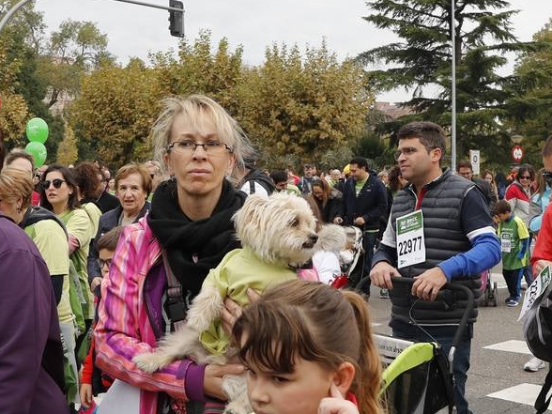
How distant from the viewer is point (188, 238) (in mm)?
2629

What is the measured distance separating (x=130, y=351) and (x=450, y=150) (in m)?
42.6

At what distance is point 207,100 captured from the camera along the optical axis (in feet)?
9.25

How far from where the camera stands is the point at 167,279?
2675 millimetres

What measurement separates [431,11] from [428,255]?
4308cm

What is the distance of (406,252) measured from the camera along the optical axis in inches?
205

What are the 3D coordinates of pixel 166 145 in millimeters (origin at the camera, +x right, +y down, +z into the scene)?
(-354, -199, 2760)

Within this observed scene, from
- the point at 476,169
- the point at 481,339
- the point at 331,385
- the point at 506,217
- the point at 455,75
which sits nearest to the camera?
the point at 331,385

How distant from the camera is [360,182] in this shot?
13.5m

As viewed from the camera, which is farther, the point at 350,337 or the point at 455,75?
the point at 455,75

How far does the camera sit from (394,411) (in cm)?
365

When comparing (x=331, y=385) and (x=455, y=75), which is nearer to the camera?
(x=331, y=385)

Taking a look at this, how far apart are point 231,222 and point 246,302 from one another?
30 cm

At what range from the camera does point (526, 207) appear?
1580cm

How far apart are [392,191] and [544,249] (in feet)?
31.6

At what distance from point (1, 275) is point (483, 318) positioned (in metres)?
10.0

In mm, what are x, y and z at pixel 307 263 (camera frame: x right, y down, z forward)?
(97, 179, 2720)

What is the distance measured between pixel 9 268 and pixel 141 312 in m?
0.44

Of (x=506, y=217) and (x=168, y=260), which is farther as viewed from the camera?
(x=506, y=217)

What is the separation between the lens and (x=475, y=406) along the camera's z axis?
7.37 meters

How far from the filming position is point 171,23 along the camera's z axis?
19.5 metres

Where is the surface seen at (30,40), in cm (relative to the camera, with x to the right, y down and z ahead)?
(-2137, -1445, 7384)

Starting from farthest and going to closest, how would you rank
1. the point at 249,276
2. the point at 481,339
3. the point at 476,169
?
the point at 476,169 → the point at 481,339 → the point at 249,276
